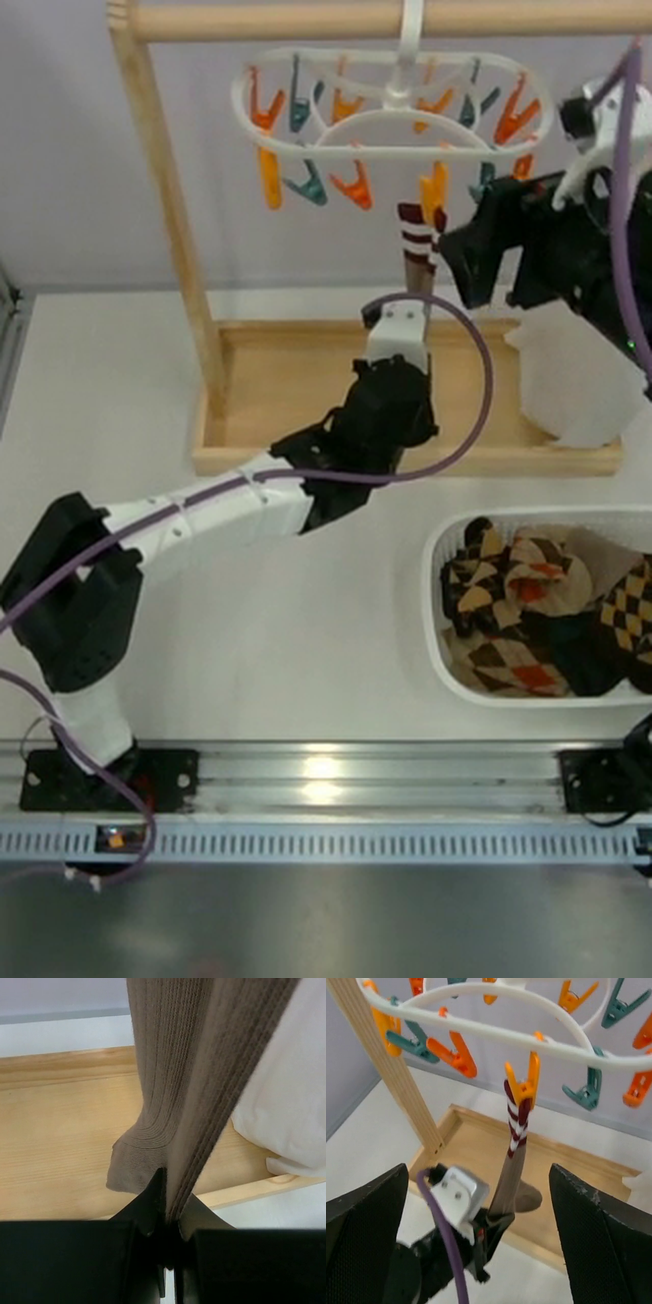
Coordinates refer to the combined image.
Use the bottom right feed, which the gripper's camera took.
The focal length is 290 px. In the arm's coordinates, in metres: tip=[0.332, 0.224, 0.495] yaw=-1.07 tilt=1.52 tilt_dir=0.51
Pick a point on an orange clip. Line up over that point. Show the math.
Orange clip: pixel (523, 1084)
Spot straight below the gripper: (514, 1294)
Gap right in the picture ≈ 0.032 m
Gap up in the picture ≈ 0.110 m
Picture right, in the arm's axes = (cos(yaw), sin(yaw)) = (cos(-1.07), sin(-1.07)) = (0.480, -0.877)
Picture up, in the arm's axes = (-sin(yaw), cos(yaw)) = (0.877, 0.480)
Move = gap right × picture right + gap up × picture up = 0.032 × (0.480, -0.877) + 0.110 × (0.877, 0.480) = (0.112, 0.025) m
New position = tip + move = (0.332, 0.224) + (0.112, 0.025) = (0.444, 0.249) m
Distance to move = √(0.112² + 0.025²) = 0.115 m
Lined up before moving (within 0.02 m)? 0.115 ≥ 0.02, so no
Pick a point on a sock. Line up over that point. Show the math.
Sock: pixel (508, 1172)
Spot straight below the gripper: (514, 1294)
Gap right in the picture ≈ 0.012 m (as if seen from straight overhead; perspective puts the point's pixel left of the landing spot)
Gap up in the picture ≈ 0.081 m
Picture right, in the arm's axes = (cos(yaw), sin(yaw)) = (cos(-1.07), sin(-1.07)) = (0.480, -0.877)
Picture up, in the arm's axes = (-sin(yaw), cos(yaw)) = (0.877, 0.480)
Move = gap right × picture right + gap up × picture up = 0.012 × (0.480, -0.877) + 0.081 × (0.877, 0.480) = (0.077, 0.028) m
New position = tip + move = (0.332, 0.224) + (0.077, 0.028) = (0.409, 0.252) m
Distance to move = √(0.077² + 0.028²) = 0.082 m
Lined up before moving (within 0.02 m)? 0.082 ≥ 0.02, so no
